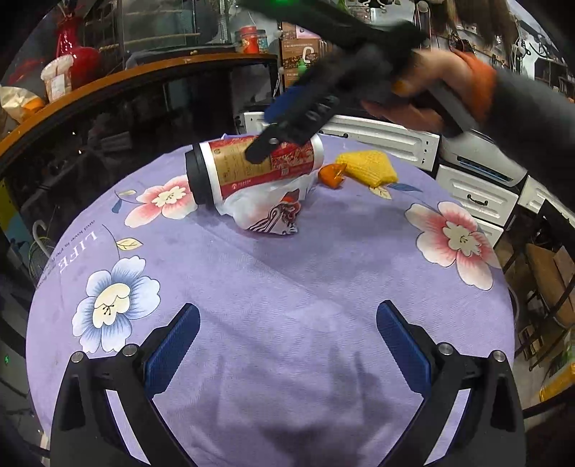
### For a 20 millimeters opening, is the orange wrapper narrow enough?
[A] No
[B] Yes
[A] No

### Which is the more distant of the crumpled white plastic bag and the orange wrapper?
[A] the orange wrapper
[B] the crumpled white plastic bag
[A] the orange wrapper

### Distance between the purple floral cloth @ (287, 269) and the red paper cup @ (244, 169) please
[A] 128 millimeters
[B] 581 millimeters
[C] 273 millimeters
[A] 128 millimeters

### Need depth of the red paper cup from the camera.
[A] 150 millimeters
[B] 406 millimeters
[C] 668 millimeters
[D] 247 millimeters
[D] 247 millimeters

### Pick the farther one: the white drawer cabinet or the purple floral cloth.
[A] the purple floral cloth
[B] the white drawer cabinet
[B] the white drawer cabinet

